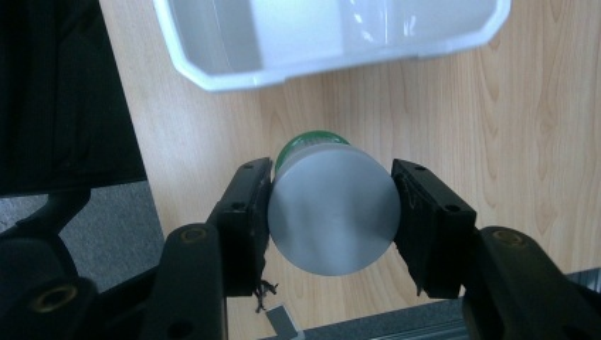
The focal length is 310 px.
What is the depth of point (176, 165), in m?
0.287
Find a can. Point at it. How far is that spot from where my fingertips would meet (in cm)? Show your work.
Where the fingertips would meet: at (324, 187), depth ≈ 11.2 cm
Can: at (330, 208), depth ≈ 8.9 cm
Forward = object depth - fingertip depth = 8.9 - 11.2 = -2.3 cm
Right of the fingertips ≈ 0.0 cm
Down from the fingertips ≈ 0.5 cm
Total distance = √(forward² + right² + down²) = √((-2.3)² + 0.0² + 0.5²) = 2.4 cm
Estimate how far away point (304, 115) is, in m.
0.291
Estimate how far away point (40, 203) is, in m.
0.796
